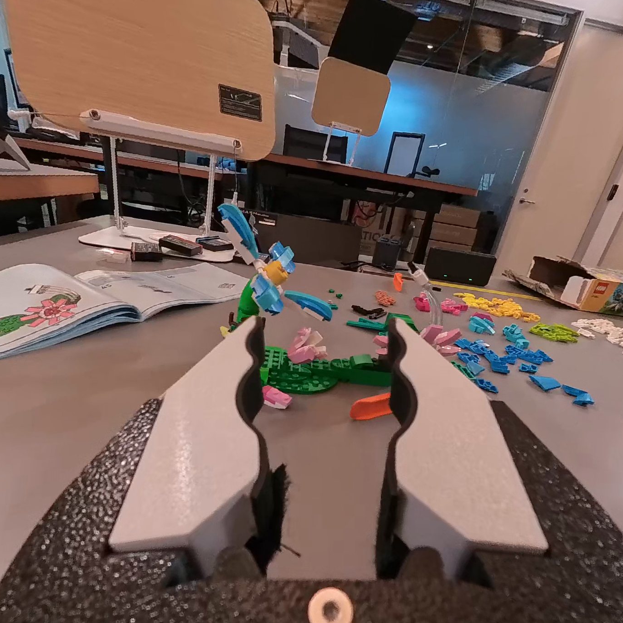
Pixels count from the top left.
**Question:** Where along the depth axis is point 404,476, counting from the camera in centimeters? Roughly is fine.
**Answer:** 7

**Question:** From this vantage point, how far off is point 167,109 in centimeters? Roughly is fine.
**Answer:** 58

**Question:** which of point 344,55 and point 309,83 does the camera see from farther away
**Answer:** point 309,83

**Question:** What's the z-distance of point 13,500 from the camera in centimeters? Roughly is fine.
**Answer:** 16

